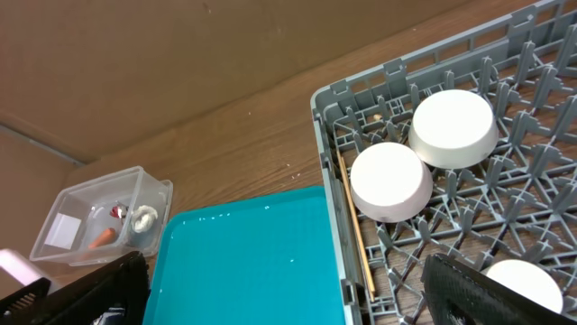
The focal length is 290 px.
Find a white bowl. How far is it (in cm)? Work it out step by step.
Pixel: (453, 134)
Edges: (441, 91), (461, 167)
Span in pixels = √((461 - 441)² + (167 - 91)²) = 79 px
Real span ≈ 11.2 cm
Distance from the camera = focal length · real span / span in pixels = 290 · 11.2 / 79 = 41.1 cm
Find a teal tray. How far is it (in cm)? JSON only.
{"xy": [245, 271], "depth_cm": 53.3}
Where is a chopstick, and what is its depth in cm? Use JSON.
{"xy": [339, 157], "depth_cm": 53.4}
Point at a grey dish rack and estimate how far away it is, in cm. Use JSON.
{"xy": [498, 216], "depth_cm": 38.7}
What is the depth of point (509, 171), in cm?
40.7
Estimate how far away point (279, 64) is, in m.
0.703
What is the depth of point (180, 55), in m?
0.667
